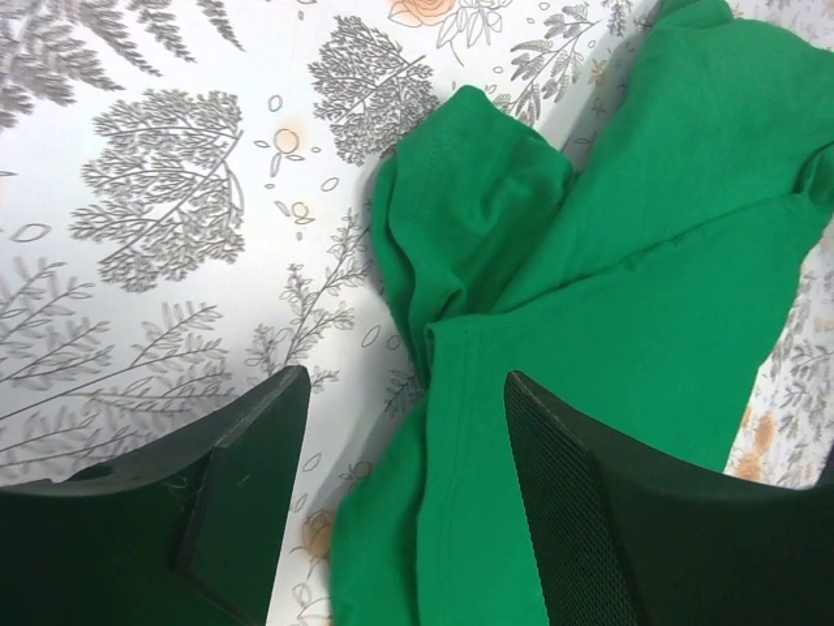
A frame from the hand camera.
i need the depth for the green shirt at column 632, row 281
A: 24 inches
B: 11 inches
C: 16 inches
D: 7 inches
B
